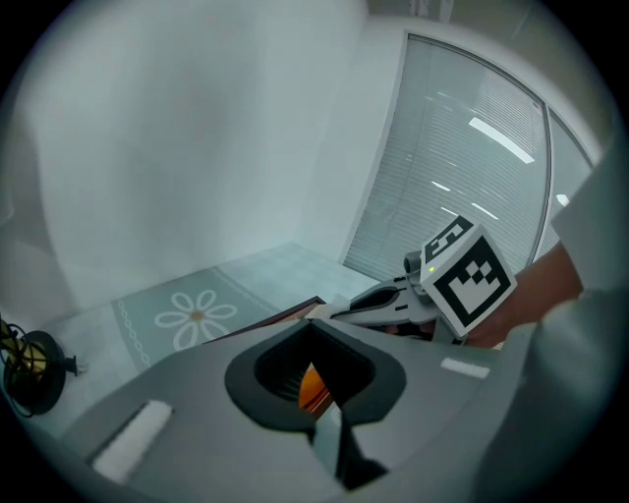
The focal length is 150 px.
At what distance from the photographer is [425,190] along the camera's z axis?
1.875ft

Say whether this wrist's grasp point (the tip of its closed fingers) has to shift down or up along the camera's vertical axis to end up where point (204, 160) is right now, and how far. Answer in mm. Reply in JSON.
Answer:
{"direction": "up", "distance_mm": 247}

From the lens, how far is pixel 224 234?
1.261ft

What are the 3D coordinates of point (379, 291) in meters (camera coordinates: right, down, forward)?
(0.087, 0.054, 0.184)

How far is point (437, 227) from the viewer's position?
1.916 feet

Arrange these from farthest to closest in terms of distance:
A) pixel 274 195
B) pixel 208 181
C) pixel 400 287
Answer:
pixel 274 195, pixel 208 181, pixel 400 287

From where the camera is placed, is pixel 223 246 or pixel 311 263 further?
pixel 311 263

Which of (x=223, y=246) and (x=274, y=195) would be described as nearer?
(x=223, y=246)

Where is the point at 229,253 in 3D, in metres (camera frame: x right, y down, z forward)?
(-0.265, 0.010, 0.428)

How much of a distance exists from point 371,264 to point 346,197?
1.179ft

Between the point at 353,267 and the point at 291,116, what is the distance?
714mm

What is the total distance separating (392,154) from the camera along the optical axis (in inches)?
22.97

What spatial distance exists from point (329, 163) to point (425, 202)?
1.627ft

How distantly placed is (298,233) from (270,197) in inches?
12.27

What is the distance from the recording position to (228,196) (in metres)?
0.347

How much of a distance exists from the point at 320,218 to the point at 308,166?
0.855ft

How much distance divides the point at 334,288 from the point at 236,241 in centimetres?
36.3

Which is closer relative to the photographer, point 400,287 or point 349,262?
point 400,287

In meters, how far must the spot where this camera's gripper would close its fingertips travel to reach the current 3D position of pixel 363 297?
0.100

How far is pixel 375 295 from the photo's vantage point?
0.611 feet

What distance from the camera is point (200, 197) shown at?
0.910 feet

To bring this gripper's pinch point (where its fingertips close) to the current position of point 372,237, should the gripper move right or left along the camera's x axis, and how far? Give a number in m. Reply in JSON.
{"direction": "right", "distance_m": 0.281}

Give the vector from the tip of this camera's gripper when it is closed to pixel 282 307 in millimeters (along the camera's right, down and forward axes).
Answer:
(-85, 87, 235)

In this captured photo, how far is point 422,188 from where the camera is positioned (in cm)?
57.4

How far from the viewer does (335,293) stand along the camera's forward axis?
48.1 cm

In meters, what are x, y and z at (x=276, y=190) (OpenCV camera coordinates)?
(-0.138, -0.224, 0.517)

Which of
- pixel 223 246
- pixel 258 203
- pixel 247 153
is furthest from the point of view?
pixel 258 203
